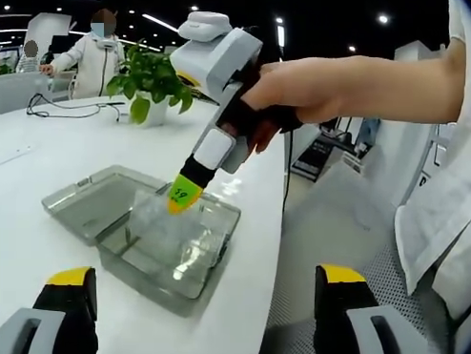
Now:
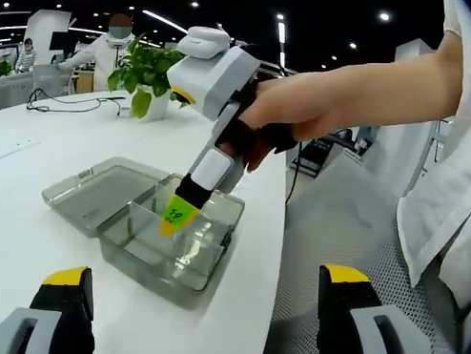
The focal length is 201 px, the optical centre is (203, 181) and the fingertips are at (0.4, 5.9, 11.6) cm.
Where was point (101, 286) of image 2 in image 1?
[101, 292]
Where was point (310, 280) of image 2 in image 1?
[306, 287]
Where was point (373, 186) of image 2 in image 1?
[370, 195]
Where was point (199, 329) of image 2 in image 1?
[195, 336]
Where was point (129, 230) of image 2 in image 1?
[127, 239]
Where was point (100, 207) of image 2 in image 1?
[98, 216]
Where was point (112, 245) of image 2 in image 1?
[110, 254]
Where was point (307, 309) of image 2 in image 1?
[302, 316]
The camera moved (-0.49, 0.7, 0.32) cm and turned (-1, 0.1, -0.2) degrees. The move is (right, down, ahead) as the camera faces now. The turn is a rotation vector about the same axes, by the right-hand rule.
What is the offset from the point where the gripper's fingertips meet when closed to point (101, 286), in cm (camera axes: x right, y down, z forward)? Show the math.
Match in image 1: (101, 292)
Lens distortion: too large to triangulate
Depth by eye: about 15.9 cm
Right of the camera: about -10.0 cm
Down from the camera: about 10.4 cm
From the fingertips = (right, down, depth) - fingertips = (-10.0, 10.4, 15.9) - (0.4, 5.9, 11.6) = (-10.4, 4.5, 4.3) cm
If I closed now, would that point be between the fingertips? no
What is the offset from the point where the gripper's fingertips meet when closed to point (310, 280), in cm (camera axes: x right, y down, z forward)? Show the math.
Match in image 1: (306, 287)
Lens distortion: too large to triangulate
Depth by eye: about 20.3 cm
Right of the camera: about 13.3 cm
Down from the camera: about 12.3 cm
From the fingertips = (right, down, depth) - fingertips = (13.3, 12.3, 20.3) - (0.4, 5.9, 11.6) = (12.9, 6.4, 8.7) cm
If I closed now, would that point be between the fingertips? no
